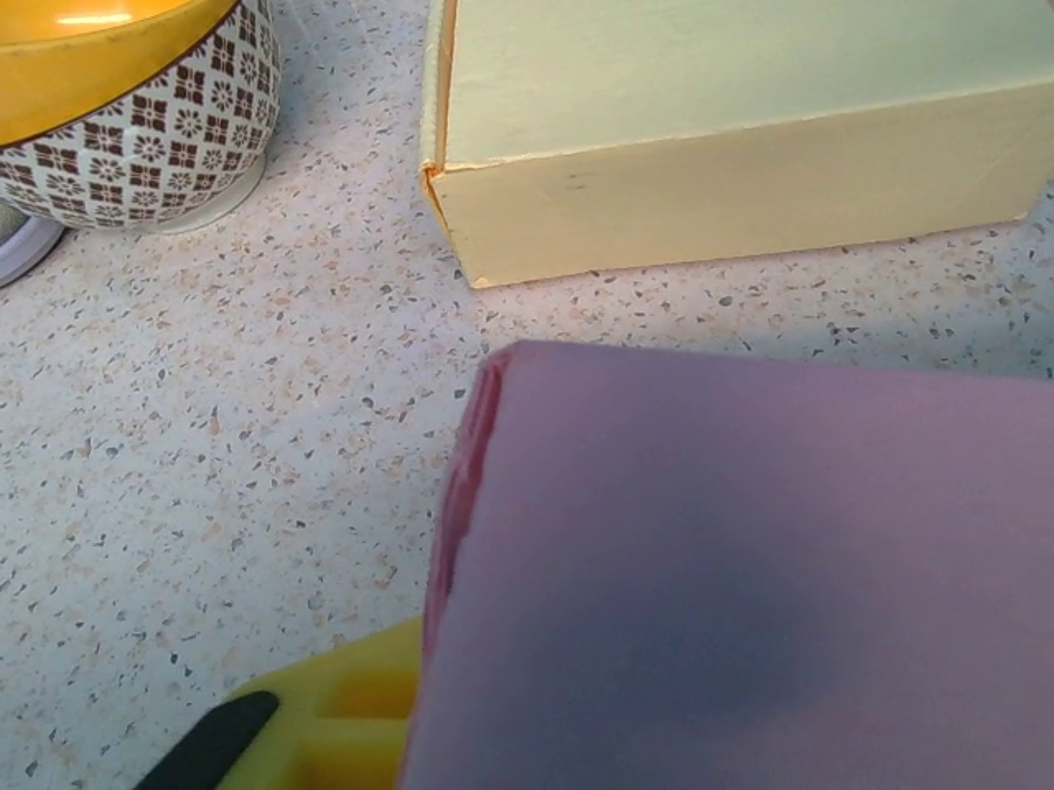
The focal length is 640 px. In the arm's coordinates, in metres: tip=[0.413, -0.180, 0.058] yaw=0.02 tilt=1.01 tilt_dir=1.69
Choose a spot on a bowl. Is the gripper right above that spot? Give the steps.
Bowl: pixel (132, 116)
Going straight down, the gripper lands at: (535, 629)
Gap right in the picture ≈ -0.101 m
Gap up in the picture ≈ 0.121 m
Picture right, in the arm's axes = (cos(yaw), sin(yaw)) = (cos(0.02), sin(0.02)) = (1.000, 0.020)
Picture up, in the arm's axes = (-sin(yaw), cos(yaw)) = (-0.020, 1.000)
Move = gap right * picture right + gap up * picture up = -0.101 * (1.000, 0.020) + 0.121 * (-0.020, 1.000) = (-0.103, 0.119) m
New position = tip + move = (0.413, -0.180) + (-0.103, 0.119) = (0.310, -0.061) m
Distance to move = sqrt((-0.103)^2 + 0.119^2) = 0.157 m
Lined up (within 0.02 m)? 0.157 >= 0.02, so no
